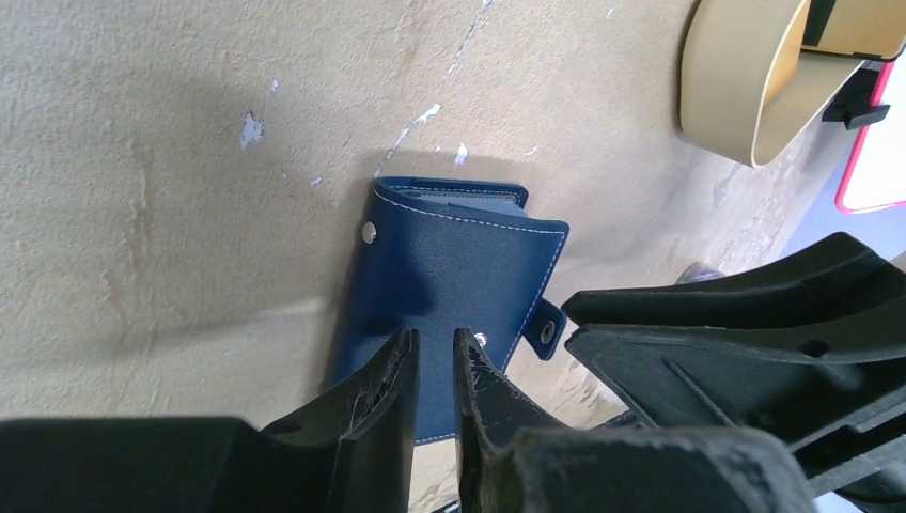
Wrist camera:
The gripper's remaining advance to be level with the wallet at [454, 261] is 2 centimetres.
